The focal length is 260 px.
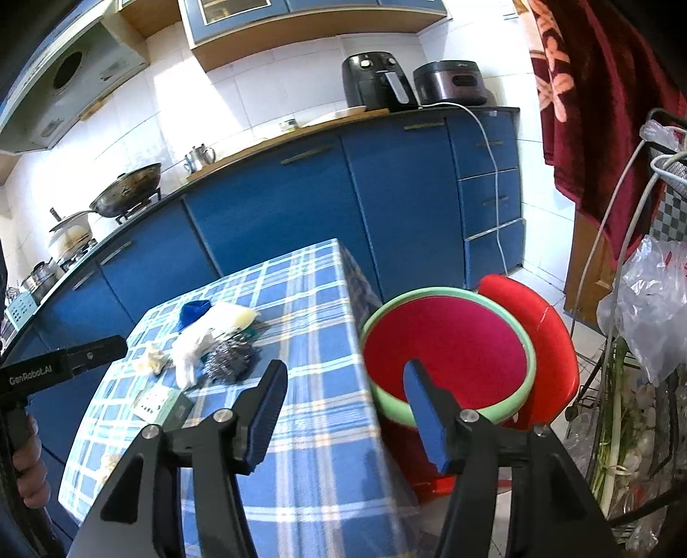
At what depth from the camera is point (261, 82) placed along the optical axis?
0.838 m

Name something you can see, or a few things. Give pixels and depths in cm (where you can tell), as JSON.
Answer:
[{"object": "red stool", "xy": [549, 338], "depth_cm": 28.8}, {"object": "wok", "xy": [128, 189]}, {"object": "scrubber", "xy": [227, 358], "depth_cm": 26.9}, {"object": "air fryer", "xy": [378, 81], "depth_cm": 70.0}, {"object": "packet", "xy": [160, 404], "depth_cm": 24.2}]

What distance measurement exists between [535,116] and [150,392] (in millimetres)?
1347

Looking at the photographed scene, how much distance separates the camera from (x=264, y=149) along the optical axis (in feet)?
1.914

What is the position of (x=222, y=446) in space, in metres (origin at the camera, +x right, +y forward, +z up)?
(-0.035, 0.062, -0.043)

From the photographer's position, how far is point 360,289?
1.843ft

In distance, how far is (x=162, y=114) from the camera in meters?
0.752

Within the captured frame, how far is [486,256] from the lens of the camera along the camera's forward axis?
998 millimetres

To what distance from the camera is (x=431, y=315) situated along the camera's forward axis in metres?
0.420

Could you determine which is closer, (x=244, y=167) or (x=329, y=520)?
(x=329, y=520)

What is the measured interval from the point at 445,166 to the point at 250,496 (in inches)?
37.48

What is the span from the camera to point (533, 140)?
0.711m

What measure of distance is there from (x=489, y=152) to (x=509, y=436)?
105.3cm

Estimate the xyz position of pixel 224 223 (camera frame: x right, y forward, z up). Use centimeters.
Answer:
(-33.4, 65.9, 20.6)

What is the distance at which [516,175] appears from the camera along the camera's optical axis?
0.861 metres

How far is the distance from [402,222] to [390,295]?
269 mm

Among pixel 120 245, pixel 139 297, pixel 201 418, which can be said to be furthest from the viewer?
pixel 139 297

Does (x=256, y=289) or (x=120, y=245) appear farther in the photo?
(x=120, y=245)
